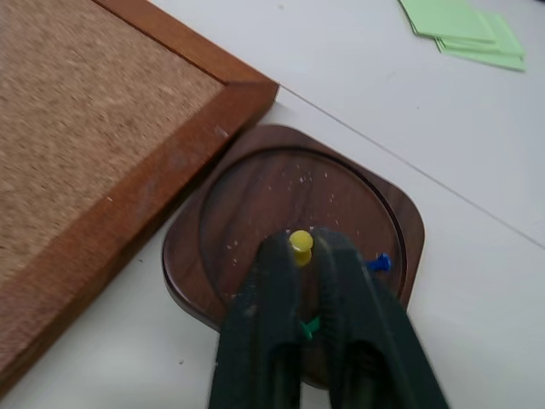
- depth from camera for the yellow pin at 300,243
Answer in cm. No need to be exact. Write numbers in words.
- Ten centimetres.
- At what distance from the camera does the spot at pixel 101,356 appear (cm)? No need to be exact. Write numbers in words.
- Ten centimetres.
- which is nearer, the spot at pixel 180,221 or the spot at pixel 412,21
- The spot at pixel 180,221.
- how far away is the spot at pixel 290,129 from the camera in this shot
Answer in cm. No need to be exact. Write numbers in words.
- Fifteen centimetres.
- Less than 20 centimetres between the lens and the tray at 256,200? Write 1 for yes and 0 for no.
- 1
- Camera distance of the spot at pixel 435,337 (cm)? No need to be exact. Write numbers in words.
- Thirteen centimetres.
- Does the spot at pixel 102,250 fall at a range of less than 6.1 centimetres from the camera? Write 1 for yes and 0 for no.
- 0
